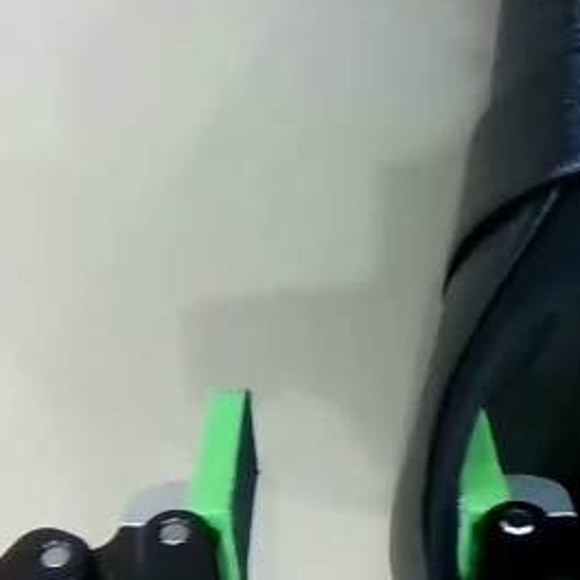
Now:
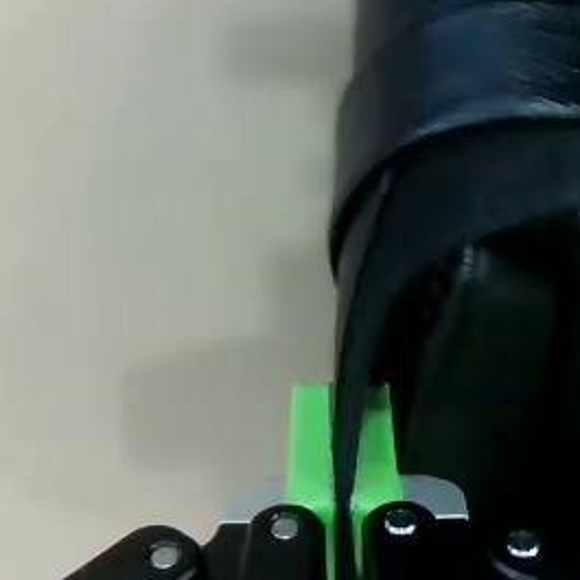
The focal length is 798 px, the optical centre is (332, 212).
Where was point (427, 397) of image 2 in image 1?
moved
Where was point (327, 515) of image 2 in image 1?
on the gripper
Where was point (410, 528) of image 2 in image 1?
on the gripper
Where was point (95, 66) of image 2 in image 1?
out of view
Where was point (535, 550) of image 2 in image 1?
on the gripper
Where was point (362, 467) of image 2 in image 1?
on the gripper
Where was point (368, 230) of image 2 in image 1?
on the gripper
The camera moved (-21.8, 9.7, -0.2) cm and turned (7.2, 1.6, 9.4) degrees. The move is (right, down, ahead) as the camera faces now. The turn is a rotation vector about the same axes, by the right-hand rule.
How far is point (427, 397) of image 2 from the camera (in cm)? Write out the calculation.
Match in image 1: it moved, so can't triangulate
Depth ≈ 13.9 cm
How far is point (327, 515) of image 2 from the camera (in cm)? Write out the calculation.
Match in image 1: it moves with the camera, so can't triangulate
Depth ≈ 11.1 cm
